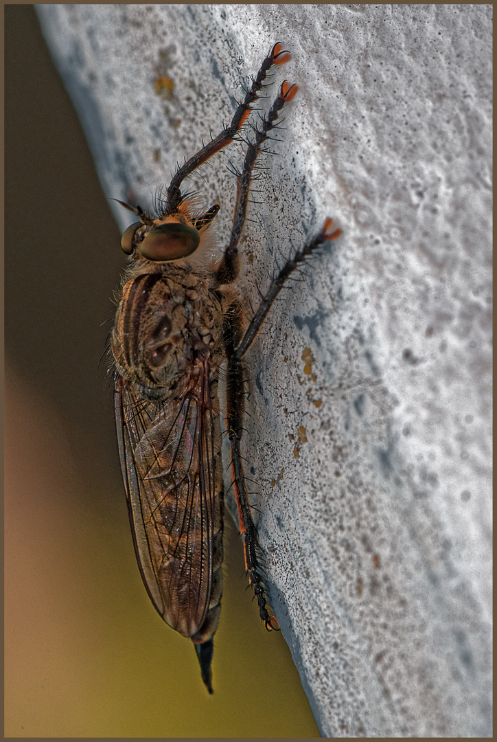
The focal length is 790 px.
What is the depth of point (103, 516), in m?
0.053
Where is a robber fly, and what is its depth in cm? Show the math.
Position in the image: (182, 386)
Edge pixels: (209, 688), (276, 47)
Span in the image = √((276 - 209)² + (688 - 47)²) = 644 px
Actual span ≈ 3.0 cm
Distance from the camera = focal length · actual span / span in the image = 790 · 3.0 / 644 = 3.7 cm
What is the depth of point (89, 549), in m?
0.054
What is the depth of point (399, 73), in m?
0.032
